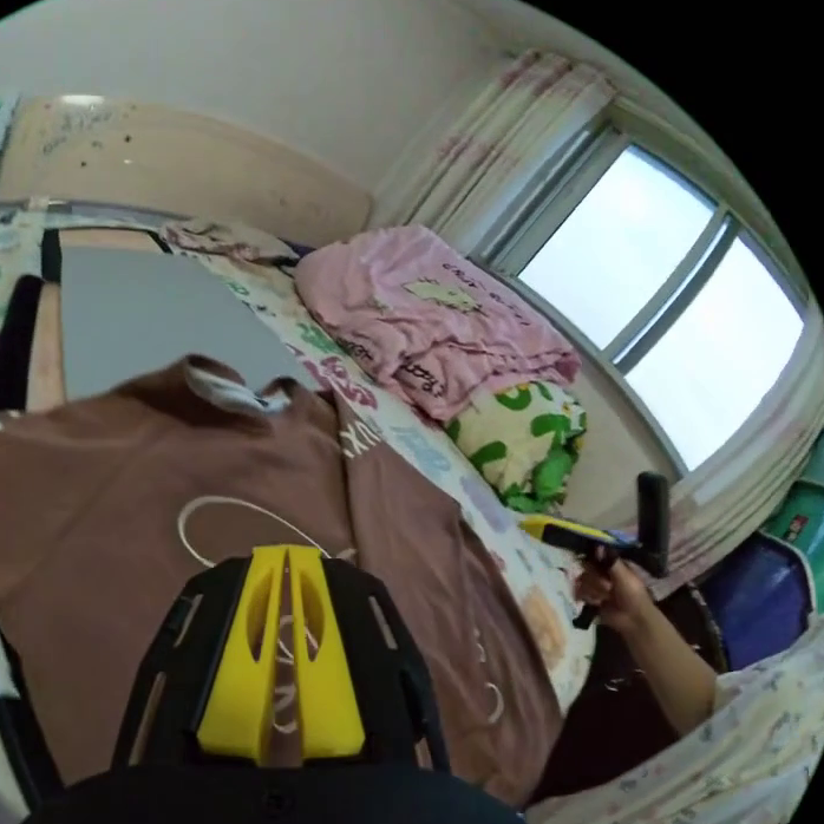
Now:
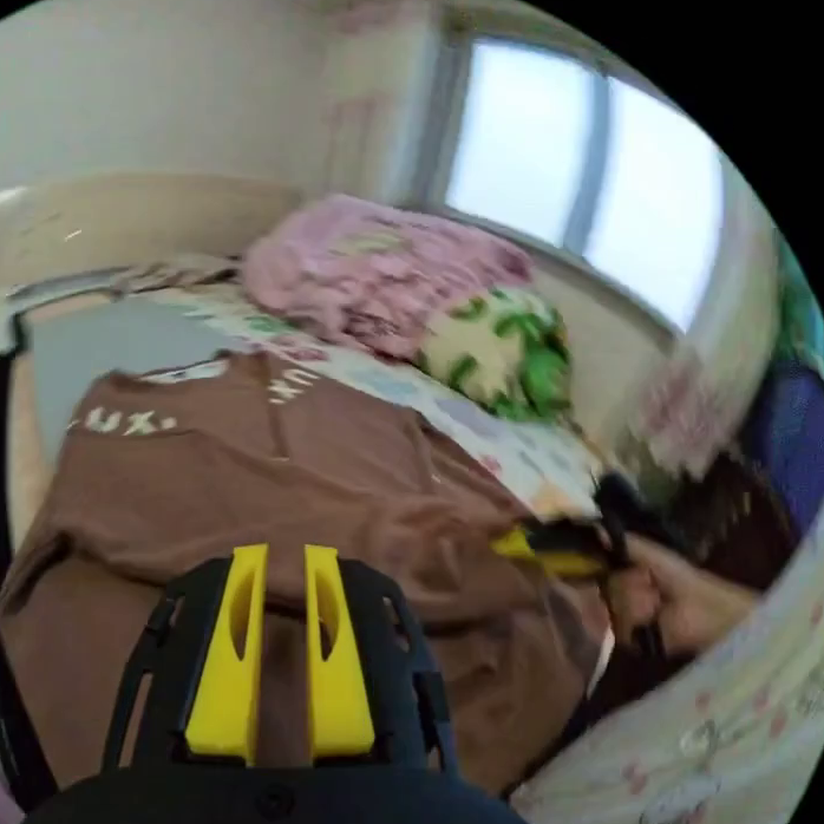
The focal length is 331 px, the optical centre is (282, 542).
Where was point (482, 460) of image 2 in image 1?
[493, 557]
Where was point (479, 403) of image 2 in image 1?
[494, 488]
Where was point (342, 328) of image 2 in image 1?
[393, 373]
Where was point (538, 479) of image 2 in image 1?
[529, 580]
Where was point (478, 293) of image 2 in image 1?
[527, 383]
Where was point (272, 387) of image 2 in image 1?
[344, 437]
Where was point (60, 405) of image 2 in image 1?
[99, 379]
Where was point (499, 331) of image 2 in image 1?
[535, 428]
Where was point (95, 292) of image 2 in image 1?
[142, 233]
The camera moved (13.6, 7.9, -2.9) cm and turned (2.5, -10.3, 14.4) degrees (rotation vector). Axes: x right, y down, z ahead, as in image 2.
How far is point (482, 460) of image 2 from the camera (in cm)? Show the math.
Match in image 1: (493, 557)
Lens distortion: too large to triangulate
Depth ≈ 47.9 cm
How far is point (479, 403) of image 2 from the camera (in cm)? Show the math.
Match in image 1: (494, 488)
Lens distortion: too large to triangulate
Depth ≈ 65.3 cm
